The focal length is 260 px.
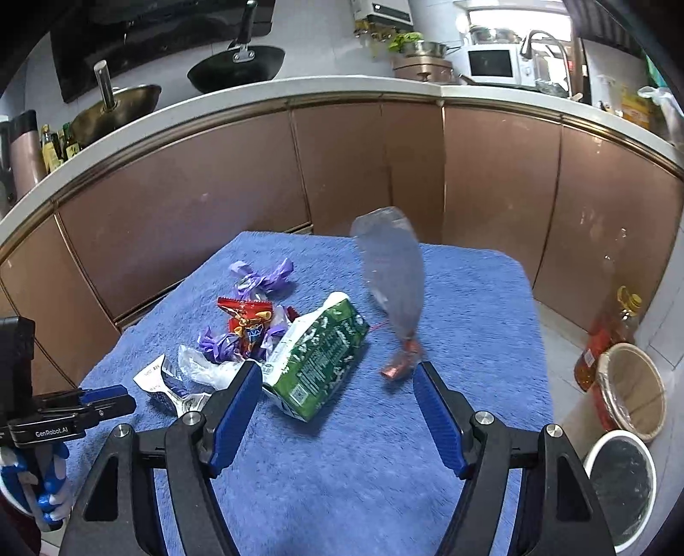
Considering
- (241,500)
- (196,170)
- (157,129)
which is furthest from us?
(196,170)

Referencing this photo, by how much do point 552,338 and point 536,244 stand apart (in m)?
0.347

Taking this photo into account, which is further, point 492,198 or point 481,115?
point 492,198

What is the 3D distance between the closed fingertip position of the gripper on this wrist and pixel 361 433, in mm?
107

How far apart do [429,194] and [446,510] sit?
0.963 m

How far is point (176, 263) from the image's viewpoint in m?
0.510

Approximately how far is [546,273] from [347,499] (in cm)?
92.3

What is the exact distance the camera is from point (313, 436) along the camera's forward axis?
20.4 cm

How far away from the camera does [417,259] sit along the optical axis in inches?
7.24

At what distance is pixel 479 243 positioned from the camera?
0.902m

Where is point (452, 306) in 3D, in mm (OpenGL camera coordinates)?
(140, -11, -301)

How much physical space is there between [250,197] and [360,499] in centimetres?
58.7

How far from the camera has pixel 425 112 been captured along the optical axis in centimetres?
69.3

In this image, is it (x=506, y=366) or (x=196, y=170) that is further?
(x=196, y=170)

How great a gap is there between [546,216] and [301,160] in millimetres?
755

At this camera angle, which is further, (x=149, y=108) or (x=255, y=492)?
(x=149, y=108)

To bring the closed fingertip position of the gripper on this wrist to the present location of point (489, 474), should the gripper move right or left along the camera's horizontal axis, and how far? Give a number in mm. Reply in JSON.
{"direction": "right", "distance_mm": 39}

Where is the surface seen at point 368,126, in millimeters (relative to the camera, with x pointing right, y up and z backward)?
(85, 476, -619)

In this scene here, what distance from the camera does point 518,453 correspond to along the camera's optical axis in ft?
0.189

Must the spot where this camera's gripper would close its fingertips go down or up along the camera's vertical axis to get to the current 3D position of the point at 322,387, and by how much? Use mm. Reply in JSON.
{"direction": "down", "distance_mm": 37}

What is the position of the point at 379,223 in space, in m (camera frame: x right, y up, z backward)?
(0.027, 0.048, -0.166)

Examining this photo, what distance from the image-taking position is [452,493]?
143 millimetres

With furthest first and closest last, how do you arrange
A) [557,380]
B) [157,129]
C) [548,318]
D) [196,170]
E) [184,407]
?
[548,318], [557,380], [196,170], [157,129], [184,407]

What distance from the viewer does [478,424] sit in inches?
2.69

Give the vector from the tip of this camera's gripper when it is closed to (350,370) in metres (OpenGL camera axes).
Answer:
(0.011, -0.036, -0.126)

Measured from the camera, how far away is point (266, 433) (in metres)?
0.209

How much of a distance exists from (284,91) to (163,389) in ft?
1.974
